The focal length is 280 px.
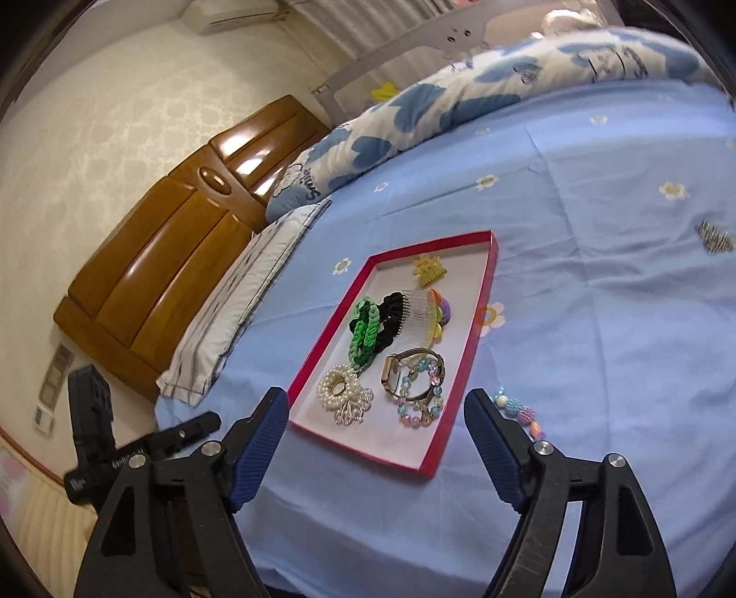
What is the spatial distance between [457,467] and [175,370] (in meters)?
0.805

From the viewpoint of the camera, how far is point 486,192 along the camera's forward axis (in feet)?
1.367

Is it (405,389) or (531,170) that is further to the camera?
(531,170)

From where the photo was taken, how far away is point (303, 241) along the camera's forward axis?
811mm

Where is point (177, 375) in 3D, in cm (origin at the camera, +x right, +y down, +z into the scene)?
(-55.3, 16.7, 64.4)

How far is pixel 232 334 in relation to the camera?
2.084ft

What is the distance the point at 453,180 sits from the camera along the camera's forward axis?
50.9 centimetres

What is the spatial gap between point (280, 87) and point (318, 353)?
1871 mm

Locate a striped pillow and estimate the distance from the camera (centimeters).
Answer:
(239, 294), 69.4 centimeters

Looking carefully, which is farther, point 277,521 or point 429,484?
point 277,521

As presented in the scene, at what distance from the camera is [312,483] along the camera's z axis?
0.250 meters

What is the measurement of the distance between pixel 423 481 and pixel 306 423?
17.1 centimetres

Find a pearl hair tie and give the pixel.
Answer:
(342, 391)

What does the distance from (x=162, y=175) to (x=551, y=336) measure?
1.438 m

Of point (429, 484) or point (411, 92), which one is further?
point (411, 92)

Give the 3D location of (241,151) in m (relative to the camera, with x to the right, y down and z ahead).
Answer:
(-0.650, -0.806, 1.104)

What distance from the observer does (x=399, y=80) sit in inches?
46.36

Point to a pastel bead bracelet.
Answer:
(520, 411)

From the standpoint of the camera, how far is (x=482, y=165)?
479 mm

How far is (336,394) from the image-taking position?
12.56 inches

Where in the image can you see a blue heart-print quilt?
(441, 101)

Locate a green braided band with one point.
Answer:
(363, 333)

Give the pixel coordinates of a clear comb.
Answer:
[416,317]
